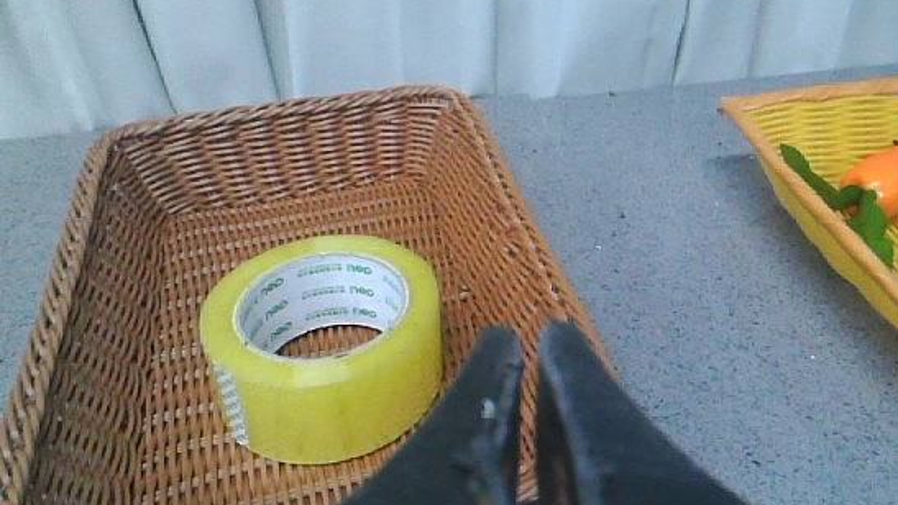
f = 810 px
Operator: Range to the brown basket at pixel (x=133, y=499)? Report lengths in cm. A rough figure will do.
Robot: Roughly 35 cm.
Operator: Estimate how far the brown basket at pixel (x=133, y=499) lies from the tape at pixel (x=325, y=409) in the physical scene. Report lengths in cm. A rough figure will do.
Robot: Best guess: 9 cm.
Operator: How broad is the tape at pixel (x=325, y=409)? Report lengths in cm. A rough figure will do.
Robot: 10 cm wide.
